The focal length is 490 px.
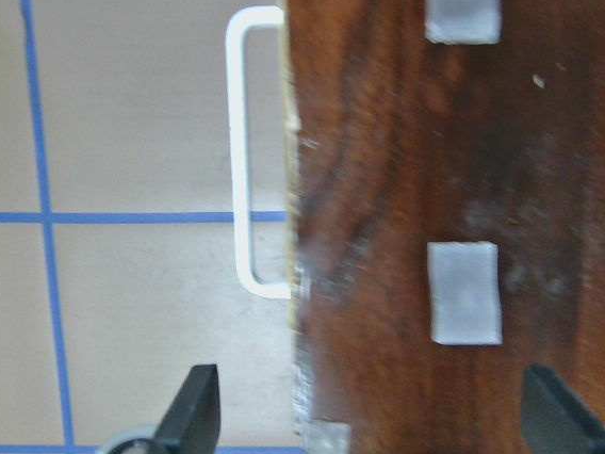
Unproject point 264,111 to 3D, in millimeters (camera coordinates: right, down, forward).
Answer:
(-34, -105, 448)

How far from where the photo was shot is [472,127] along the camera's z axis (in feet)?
0.780

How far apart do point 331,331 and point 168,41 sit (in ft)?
1.044

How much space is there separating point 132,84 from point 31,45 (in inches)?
3.83

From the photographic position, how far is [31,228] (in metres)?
0.477

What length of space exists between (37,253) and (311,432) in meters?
0.345

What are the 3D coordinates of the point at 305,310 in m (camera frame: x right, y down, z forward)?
(0.001, 0.043, 0.256)

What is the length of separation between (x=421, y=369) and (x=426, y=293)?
41 mm

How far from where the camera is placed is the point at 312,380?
262 mm

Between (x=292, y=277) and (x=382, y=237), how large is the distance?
51 millimetres

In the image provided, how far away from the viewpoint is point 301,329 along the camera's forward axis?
0.258 m

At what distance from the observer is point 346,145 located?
0.792 feet

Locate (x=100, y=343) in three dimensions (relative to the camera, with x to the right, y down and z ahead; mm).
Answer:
(-197, 114, 492)

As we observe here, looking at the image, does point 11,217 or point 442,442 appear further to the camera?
point 11,217

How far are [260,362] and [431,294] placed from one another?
27.6 centimetres

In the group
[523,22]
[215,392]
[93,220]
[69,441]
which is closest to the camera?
[215,392]

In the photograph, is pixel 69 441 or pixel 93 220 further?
pixel 69 441

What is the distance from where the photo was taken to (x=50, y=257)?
48.1cm

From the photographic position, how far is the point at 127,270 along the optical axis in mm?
479

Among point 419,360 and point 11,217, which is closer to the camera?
point 419,360

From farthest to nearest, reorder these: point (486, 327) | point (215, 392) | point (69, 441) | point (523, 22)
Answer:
point (69, 441), point (486, 327), point (523, 22), point (215, 392)

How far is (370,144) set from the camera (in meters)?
0.241

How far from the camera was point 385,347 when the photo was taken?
258mm
